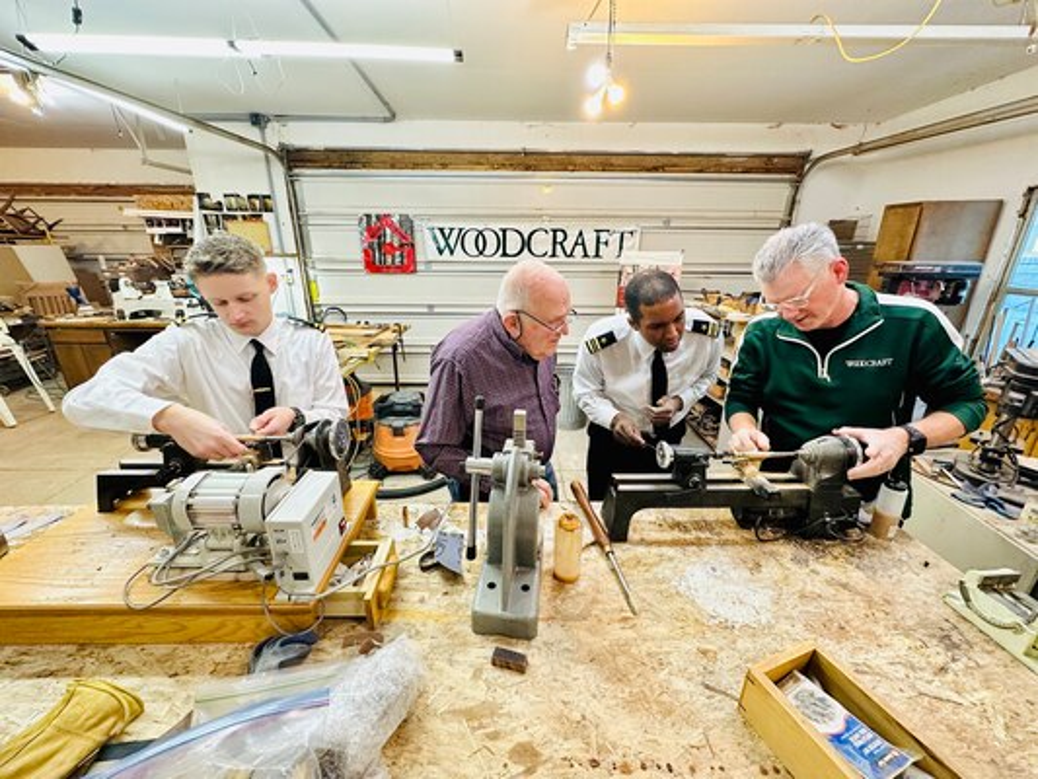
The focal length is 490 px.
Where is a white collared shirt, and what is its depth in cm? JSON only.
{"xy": [211, 378], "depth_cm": 148.2}
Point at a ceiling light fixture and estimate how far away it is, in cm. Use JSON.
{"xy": [228, 49], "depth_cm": 218.7}
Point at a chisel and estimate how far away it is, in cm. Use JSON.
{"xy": [602, 540], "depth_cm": 116.9}
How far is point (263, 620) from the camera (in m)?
0.935
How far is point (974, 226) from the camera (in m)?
2.899
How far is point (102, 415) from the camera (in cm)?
123.6
